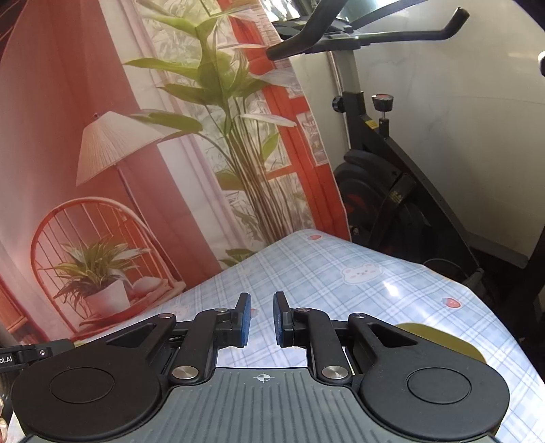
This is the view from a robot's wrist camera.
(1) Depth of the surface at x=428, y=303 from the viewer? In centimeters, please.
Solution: about 27.2 cm
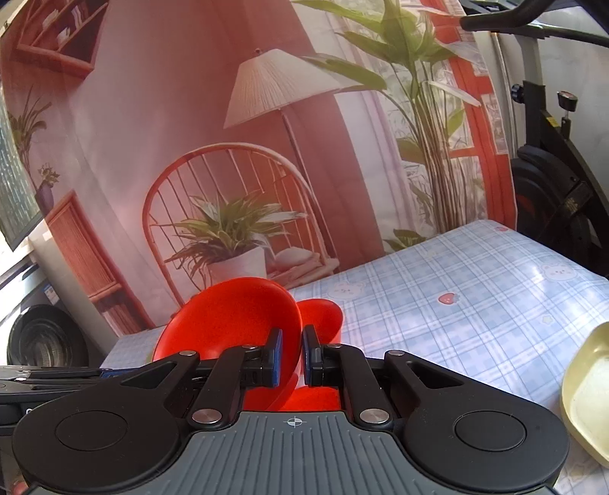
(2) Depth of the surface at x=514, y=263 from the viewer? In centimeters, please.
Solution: about 33.3 cm
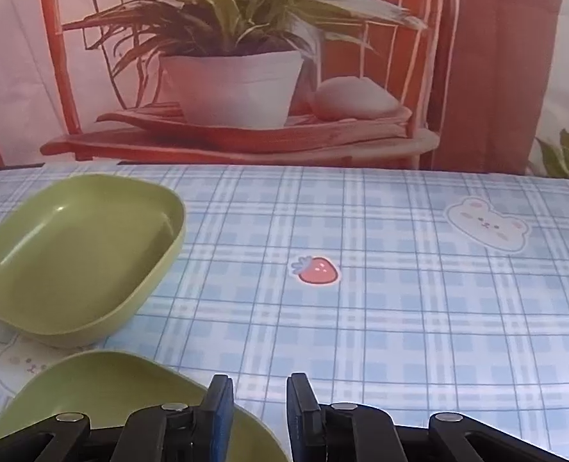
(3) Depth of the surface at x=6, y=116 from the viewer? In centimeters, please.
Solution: about 50.8 cm
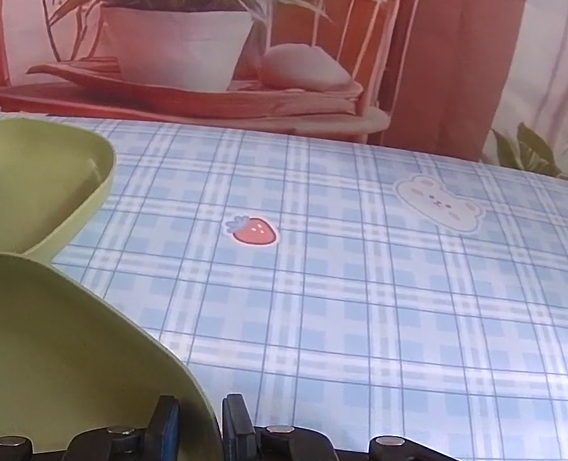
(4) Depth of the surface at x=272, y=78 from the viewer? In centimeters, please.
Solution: about 48.0 cm
